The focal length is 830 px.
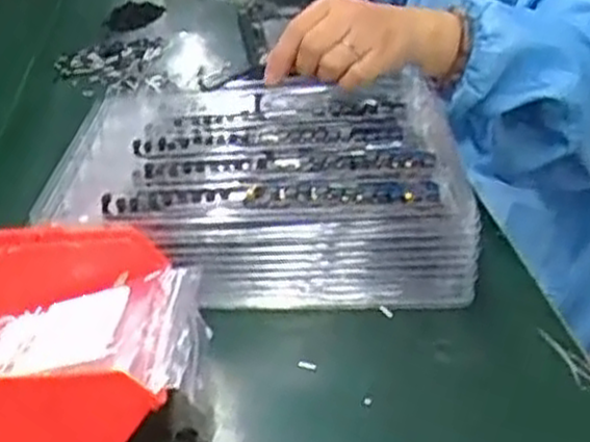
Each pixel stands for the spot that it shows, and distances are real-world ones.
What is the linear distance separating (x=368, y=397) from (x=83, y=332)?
157 millimetres

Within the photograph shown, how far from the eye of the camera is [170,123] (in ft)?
2.017

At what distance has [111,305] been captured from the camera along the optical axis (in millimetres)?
464

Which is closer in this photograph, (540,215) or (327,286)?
(327,286)

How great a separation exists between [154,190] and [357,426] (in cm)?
20.2

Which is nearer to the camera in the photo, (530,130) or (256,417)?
(256,417)

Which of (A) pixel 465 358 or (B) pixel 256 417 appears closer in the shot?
(B) pixel 256 417

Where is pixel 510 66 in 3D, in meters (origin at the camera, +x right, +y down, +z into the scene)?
(0.154, -0.111, 0.597)

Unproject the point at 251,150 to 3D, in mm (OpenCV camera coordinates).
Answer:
(-30, -49, 572)

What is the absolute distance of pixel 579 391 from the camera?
453mm

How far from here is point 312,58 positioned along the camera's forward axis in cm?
55.3

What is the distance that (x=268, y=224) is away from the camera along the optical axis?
505mm

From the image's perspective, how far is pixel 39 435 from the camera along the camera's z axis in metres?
0.397

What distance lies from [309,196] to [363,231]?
1.68 inches

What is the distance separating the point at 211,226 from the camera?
0.506 m

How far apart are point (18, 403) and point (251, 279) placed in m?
0.170

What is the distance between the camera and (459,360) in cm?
48.5

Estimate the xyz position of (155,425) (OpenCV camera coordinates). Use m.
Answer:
(-0.073, 0.107, 0.438)

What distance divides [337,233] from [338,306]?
47 mm

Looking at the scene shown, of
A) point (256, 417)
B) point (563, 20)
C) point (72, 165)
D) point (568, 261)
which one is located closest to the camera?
point (256, 417)

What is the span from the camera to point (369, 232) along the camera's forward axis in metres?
0.502

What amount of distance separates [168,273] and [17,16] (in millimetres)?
840

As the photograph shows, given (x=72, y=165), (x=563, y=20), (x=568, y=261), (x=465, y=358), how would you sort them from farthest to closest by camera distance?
(x=568, y=261) > (x=563, y=20) > (x=72, y=165) > (x=465, y=358)
